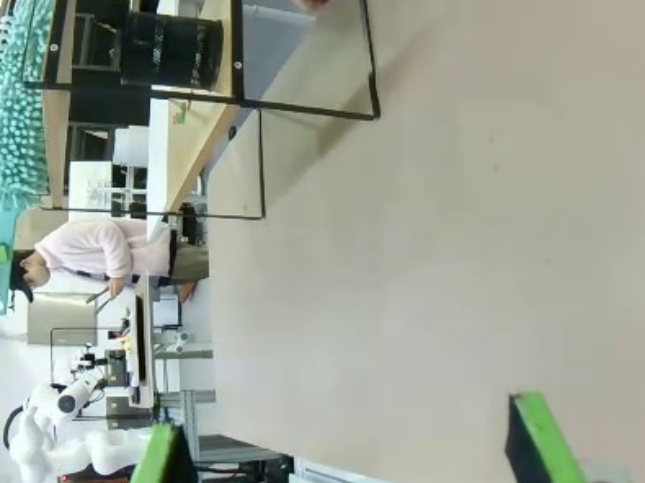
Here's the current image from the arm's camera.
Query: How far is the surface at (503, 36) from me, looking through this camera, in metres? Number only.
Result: 0.428
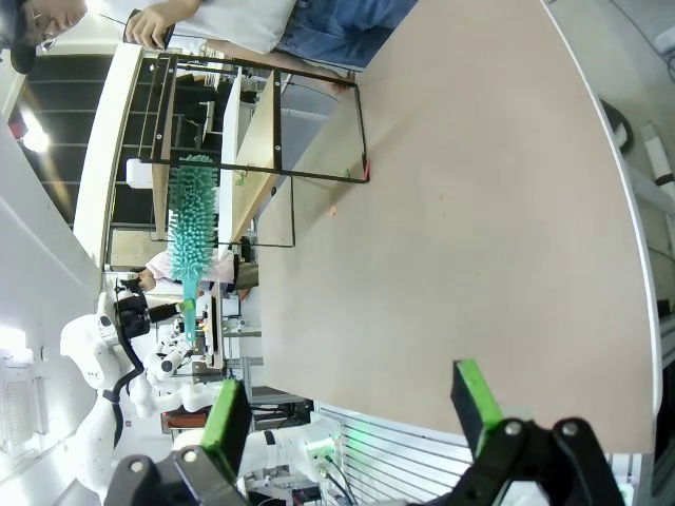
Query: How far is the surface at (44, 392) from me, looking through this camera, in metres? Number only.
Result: 2.756
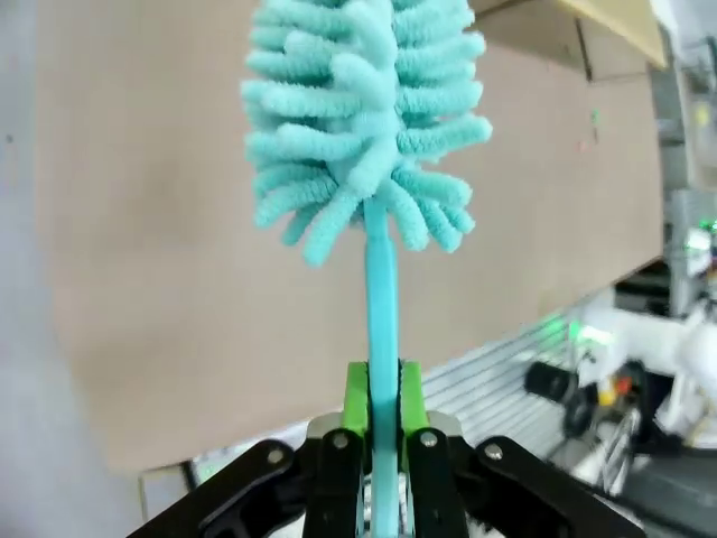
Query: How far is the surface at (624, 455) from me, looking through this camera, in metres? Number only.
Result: 1.015
